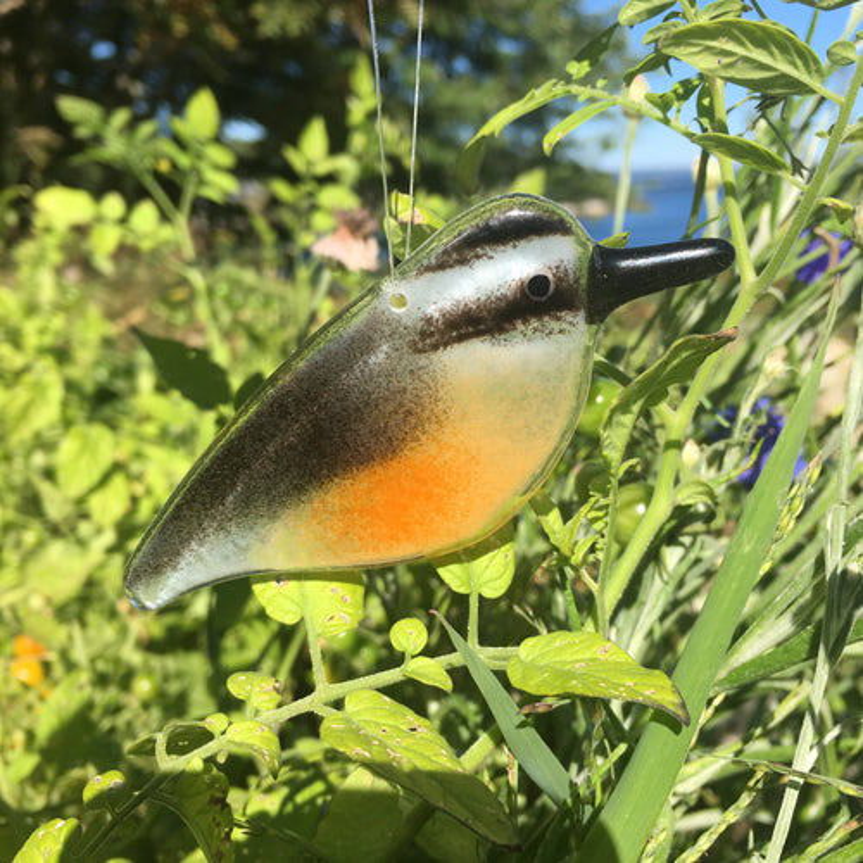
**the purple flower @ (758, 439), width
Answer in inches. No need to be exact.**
It's about 1 inch across.

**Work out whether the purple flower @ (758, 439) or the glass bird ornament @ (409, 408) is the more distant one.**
Farther: the purple flower

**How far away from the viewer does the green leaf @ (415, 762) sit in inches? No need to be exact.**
Around 9 inches.

